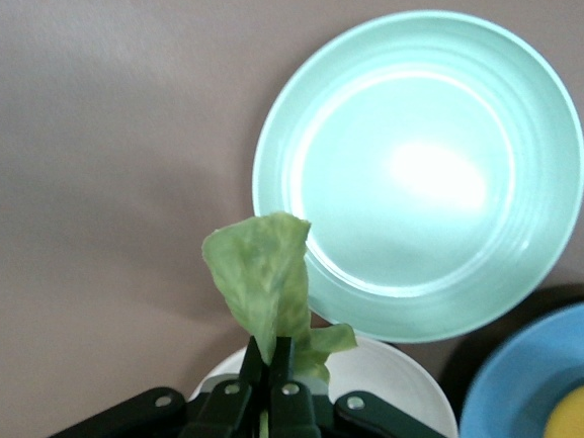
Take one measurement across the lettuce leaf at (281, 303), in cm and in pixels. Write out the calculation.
Actual size ≈ 6.6 cm
Edge pixels: (247, 218), (314, 383)
Apparent size = sqrt((314 - 247)^2 + (383 - 218)^2) = 178 px
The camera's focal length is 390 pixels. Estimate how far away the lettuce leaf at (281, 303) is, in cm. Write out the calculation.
Depth = focal length * actual size / apparent size = 390 * 6.6 / 178 = 14.5 cm
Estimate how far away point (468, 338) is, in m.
0.283
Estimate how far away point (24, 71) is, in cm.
24.1
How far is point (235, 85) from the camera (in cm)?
24.5
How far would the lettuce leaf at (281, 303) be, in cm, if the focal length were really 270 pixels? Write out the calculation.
Depth = focal length * actual size / apparent size = 270 * 6.6 / 178 = 10.0 cm
